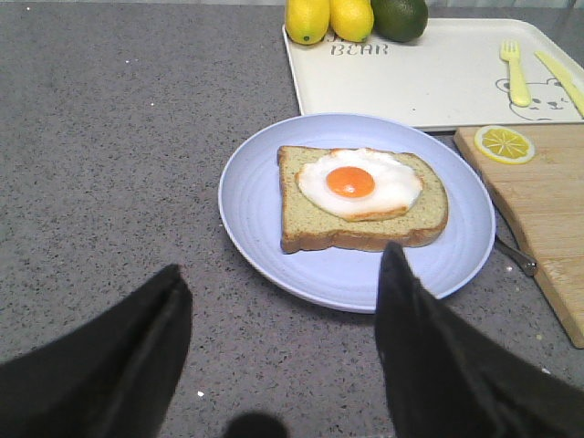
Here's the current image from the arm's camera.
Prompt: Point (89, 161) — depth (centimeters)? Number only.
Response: 42.8

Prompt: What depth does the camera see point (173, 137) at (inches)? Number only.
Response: 18.2

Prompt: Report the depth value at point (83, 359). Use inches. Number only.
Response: 2.8

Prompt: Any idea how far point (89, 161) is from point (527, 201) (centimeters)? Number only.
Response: 40.1

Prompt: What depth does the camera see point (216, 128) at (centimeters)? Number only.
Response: 47.6

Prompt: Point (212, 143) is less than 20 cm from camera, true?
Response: Nope

